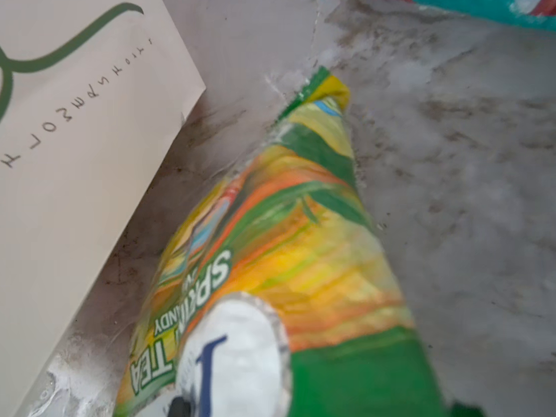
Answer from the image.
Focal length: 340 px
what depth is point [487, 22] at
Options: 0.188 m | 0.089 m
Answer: 0.188 m
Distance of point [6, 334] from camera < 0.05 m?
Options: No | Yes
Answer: No
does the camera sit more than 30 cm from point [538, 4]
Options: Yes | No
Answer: No
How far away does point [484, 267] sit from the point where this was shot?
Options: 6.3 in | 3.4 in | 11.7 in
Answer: 6.3 in
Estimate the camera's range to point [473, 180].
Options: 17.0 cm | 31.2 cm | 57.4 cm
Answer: 17.0 cm
